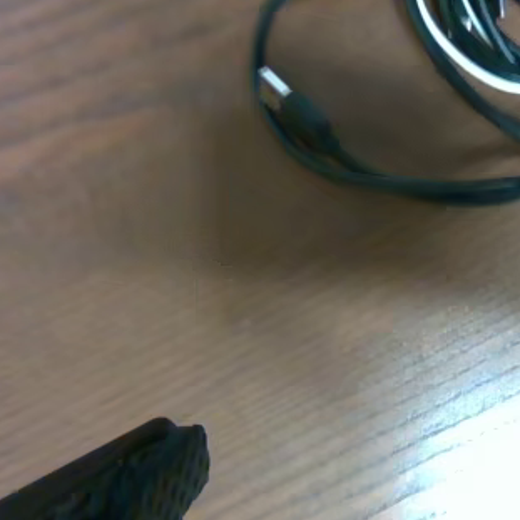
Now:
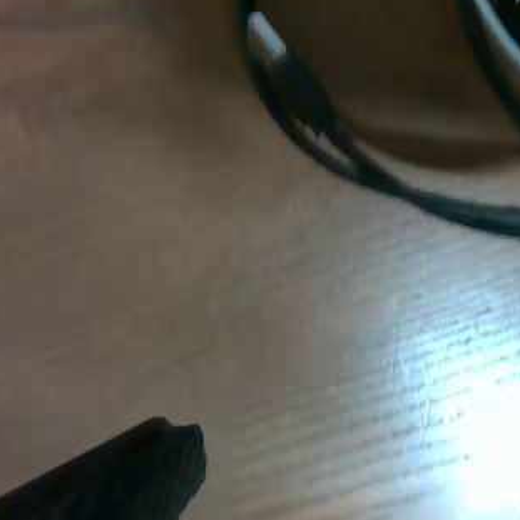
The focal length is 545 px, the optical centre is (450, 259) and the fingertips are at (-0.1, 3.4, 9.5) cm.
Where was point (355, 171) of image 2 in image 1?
[346, 173]
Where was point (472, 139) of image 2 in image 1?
[457, 147]
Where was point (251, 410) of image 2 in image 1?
[285, 426]
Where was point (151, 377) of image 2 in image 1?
[192, 402]
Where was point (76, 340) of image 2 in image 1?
[125, 375]
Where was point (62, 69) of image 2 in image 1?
[119, 144]
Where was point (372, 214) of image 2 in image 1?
[373, 218]
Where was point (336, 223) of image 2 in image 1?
[344, 231]
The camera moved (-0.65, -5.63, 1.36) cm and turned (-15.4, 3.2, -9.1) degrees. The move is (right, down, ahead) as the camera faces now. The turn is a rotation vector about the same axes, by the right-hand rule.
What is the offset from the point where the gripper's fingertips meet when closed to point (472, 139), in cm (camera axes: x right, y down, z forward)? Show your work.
Same point in image 1: (457, 147)
Lens distortion: small
Corrected for the turn = (457, 147) rotated by (15.4, -3.2, 9.1) degrees = (458, -18)
Parallax in y = -18 − 139 = -157 px
Pixels from centre = -18 − 259 = -277 px
Depth = (focal length × move down − pixels from centre × move ahead) / parallax = (545 × (-5.63) − (-277) × 1.36) / (-157) = (-3068.35 − (-376.72)) / (-157) = -2691.63 / (-157) = 17.1 cm
Right of the camera = (x − centre x) × depth / focal length = (472 − 450) × 17.1 / 545 = 0.7 cm
Down from the camera = (y − centre y) × depth / focal length = (139 − 259) × 17.1 / 545 = -3.8 cm
Offset = (right, down, depth) − fingertips = (0.7, -3.8, 17.1) − (-0.1, 3.4, 9.5) = (0.8, -7.2, 7.6) cm
Between the fingers? no
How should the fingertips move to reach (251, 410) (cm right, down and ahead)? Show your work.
Same point in image 1: (285, 426)
Lens distortion: small
Corrected for the turn = (285, 426) rotated by (15.4, -3.2, 9.1) degrees = (246, 247)
Parallax in y = 247 − 410 = -163 px
Pixels from centre = 247 − 259 = -12 px
Depth = (focal length × move down − pixels from centre × move ahead) / parallax = (545 × (-5.63) − (-12) × 1.36) / (-163) = (-3068.35 − (-16.32)) / (-163) = -3052.03 / (-163) = 18.7 cm
Right of the camera = (x − centre x) × depth / focal length = (251 − 450) × 18.7 / 545 = -6.8 cm
Down from the camera = (y − centre y) × depth / focal length = (410 − 259) × 18.7 / 545 = 5.2 cm
Offset = (right, down, depth) − fingertips = (-6.8, 5.2, 18.7) − (-0.1, 3.4, 9.5) = (-6.7, 1.8, 9.2) cm
Between the fingers? no
